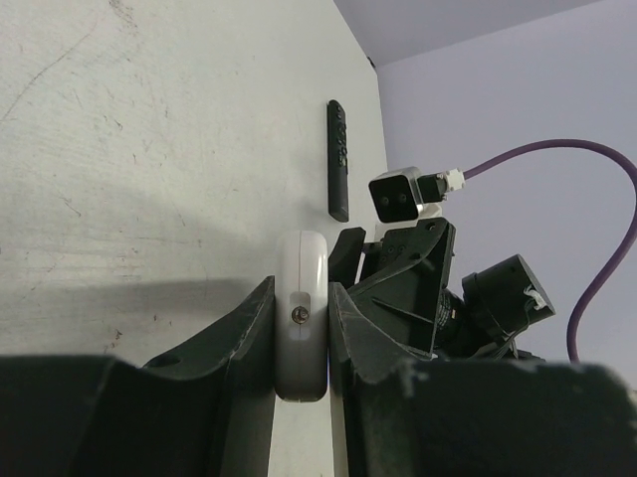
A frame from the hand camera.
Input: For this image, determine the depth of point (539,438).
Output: 29 millimetres
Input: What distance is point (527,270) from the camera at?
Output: 303 millimetres
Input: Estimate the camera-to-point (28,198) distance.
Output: 155 millimetres
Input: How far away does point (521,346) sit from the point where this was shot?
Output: 680 millimetres
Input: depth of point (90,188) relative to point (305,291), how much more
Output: 58 millimetres
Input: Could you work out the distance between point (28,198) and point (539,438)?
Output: 185 millimetres
